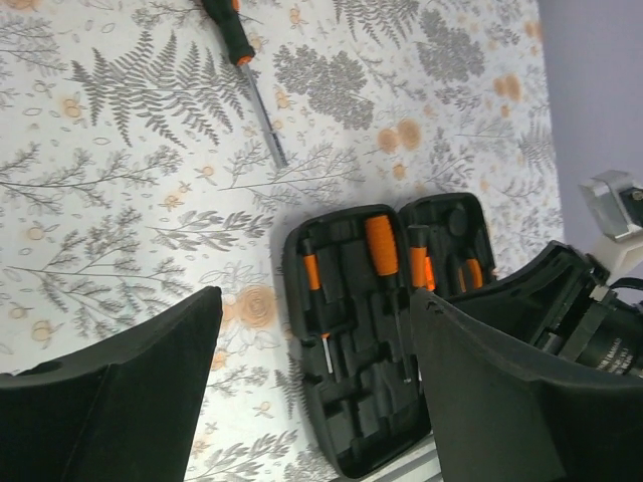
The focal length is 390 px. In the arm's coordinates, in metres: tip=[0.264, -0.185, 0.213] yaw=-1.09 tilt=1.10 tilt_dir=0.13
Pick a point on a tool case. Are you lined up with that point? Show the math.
Tool case: pixel (349, 278)
Going straight down, the gripper lands at: (177, 293)
Gap right in the picture ≈ 0.156 m
Gap up in the picture ≈ 0.014 m
Picture right, in the arm's axes = (cos(yaw), sin(yaw)) = (cos(-1.09), sin(-1.09)) = (0.462, -0.887)
Picture up, in the arm's axes = (-sin(yaw), cos(yaw)) = (0.887, 0.462)
Move = gap right · picture right + gap up · picture up = 0.156 · (0.462, -0.887) + 0.014 · (0.887, 0.462) = (0.084, -0.132) m
Target = tip + move = (0.264, -0.185) + (0.084, -0.132) = (0.348, -0.317) m
Distance to move = √(0.084² + (-0.132)²) = 0.156 m
Lined up (within 0.02 m)? 0.156 ≥ 0.02, so no
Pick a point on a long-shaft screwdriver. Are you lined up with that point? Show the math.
Long-shaft screwdriver: pixel (239, 59)
Going straight down, the gripper lands at: (177, 293)
Gap right in the picture ≈ 0.041 m
Gap up in the picture ≈ 0.208 m
Picture right, in the arm's axes = (cos(yaw), sin(yaw)) = (cos(-1.09), sin(-1.09)) = (0.462, -0.887)
Picture up, in the arm's axes = (-sin(yaw), cos(yaw)) = (0.887, 0.462)
Move = gap right · picture right + gap up · picture up = 0.041 · (0.462, -0.887) + 0.208 · (0.887, 0.462) = (0.203, 0.060) m
Target = tip + move = (0.264, -0.185) + (0.203, 0.060) = (0.467, -0.125) m
Distance to move = √(0.203² + 0.060²) = 0.212 m
Lined up (within 0.02 m)? 0.212 ≥ 0.02, so no
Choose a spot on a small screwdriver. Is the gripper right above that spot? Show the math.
Small screwdriver: pixel (380, 238)
Going straight down, the gripper lands at: (177, 293)
Gap right in the picture ≈ 0.194 m
Gap up in the picture ≈ 0.056 m
Picture right, in the arm's axes = (cos(yaw), sin(yaw)) = (cos(-1.09), sin(-1.09)) = (0.462, -0.887)
Picture up, in the arm's axes = (-sin(yaw), cos(yaw)) = (0.887, 0.462)
Move = gap right · picture right + gap up · picture up = 0.194 · (0.462, -0.887) + 0.056 · (0.887, 0.462) = (0.139, -0.146) m
Target = tip + move = (0.264, -0.185) + (0.139, -0.146) = (0.403, -0.331) m
Distance to move = √(0.139² + (-0.146)²) = 0.202 m
Lined up (within 0.02 m)? 0.202 ≥ 0.02, so no
